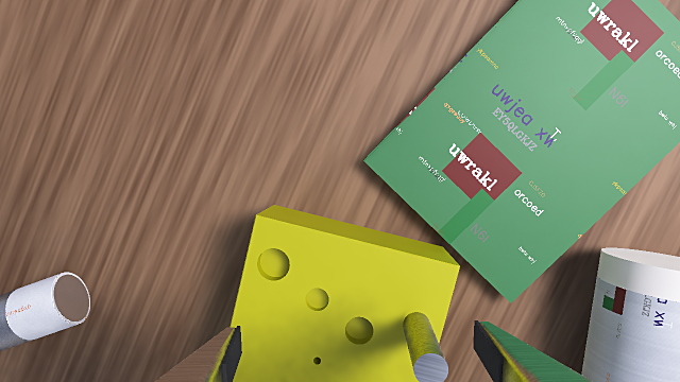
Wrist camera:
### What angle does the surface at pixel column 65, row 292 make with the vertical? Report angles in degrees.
0

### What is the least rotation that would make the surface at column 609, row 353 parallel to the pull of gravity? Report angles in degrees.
22

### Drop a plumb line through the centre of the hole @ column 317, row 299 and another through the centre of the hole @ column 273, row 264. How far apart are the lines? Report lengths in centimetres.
3

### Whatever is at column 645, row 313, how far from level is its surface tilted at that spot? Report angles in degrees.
42

